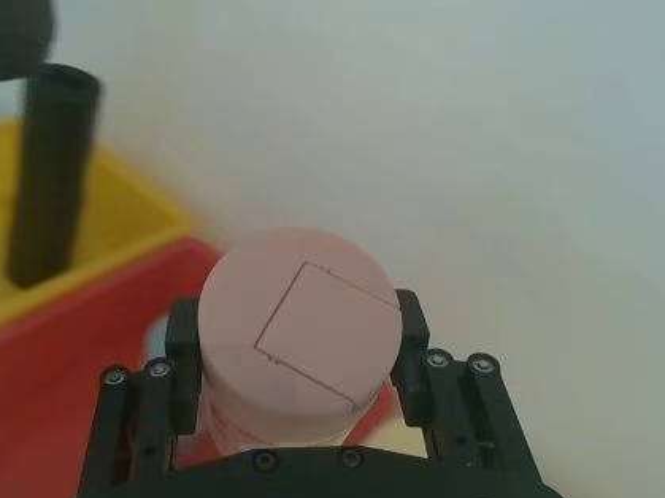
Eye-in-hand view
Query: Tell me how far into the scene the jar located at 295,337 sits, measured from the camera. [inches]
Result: Around 6 inches
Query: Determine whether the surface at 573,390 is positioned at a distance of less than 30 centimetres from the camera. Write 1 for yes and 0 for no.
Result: 0
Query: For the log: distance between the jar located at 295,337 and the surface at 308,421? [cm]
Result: Around 2 centimetres
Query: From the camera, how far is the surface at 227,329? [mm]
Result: Around 153 millimetres
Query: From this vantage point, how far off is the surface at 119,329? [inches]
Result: Around 16 inches
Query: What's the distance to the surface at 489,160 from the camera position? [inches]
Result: Around 14 inches
